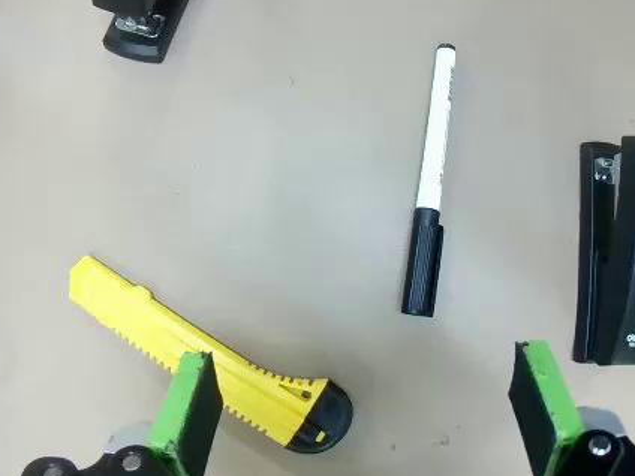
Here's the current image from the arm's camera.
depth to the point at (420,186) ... 0.254 meters
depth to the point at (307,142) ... 0.256 meters
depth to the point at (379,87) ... 0.262 meters
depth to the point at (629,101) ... 0.276 meters
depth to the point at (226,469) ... 0.239 meters
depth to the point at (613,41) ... 0.279 meters
